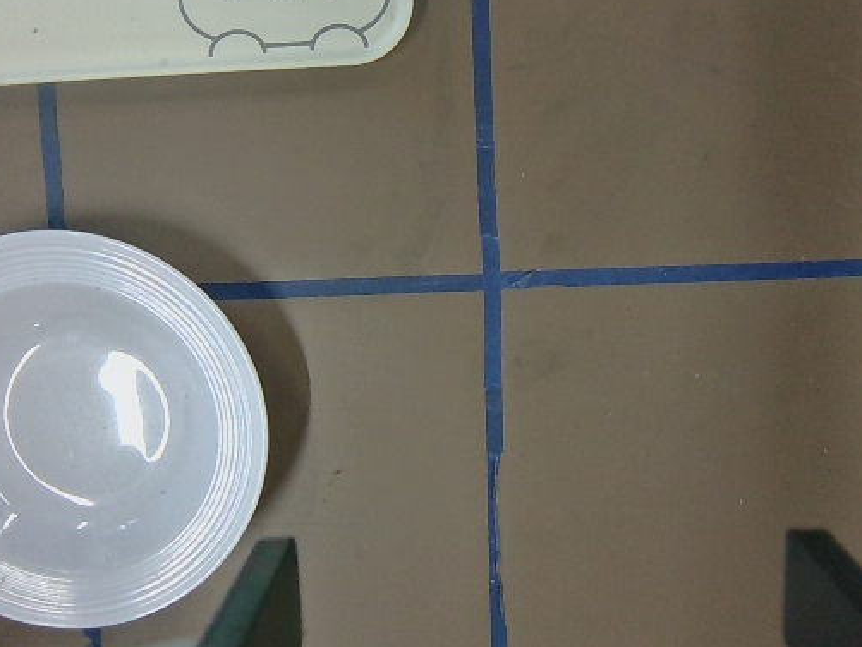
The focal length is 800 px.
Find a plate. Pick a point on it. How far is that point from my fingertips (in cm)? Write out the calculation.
Where the fingertips would meet: at (536, 551), depth ≈ 16.0 cm
Plate: at (98, 423), depth ≈ 46.5 cm
Ahead = object depth - fingertip depth = 46.5 - 16.0 = 30.5 cm
Right of the fingertips ≈ -23.2 cm
Down from the fingertips ≈ 3.5 cm
Straight-line distance = sqrt(ahead^2 + right^2 + down^2) = sqrt(30.5^2 + (-23.2)^2 + 3.5^2) = 38.5 cm
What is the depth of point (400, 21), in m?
0.442
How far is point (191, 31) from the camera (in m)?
0.443
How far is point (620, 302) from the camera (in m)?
0.464
